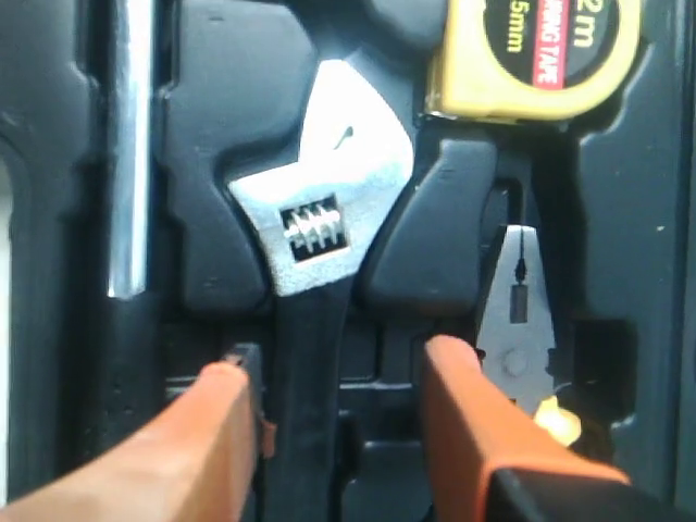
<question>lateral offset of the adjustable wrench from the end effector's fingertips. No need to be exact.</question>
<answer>Estimate: 6 millimeters to the left.</answer>
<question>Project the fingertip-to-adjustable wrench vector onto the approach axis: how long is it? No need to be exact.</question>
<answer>About 34 millimeters.</answer>
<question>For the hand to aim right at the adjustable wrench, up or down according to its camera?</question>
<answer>Needs to go up.</answer>
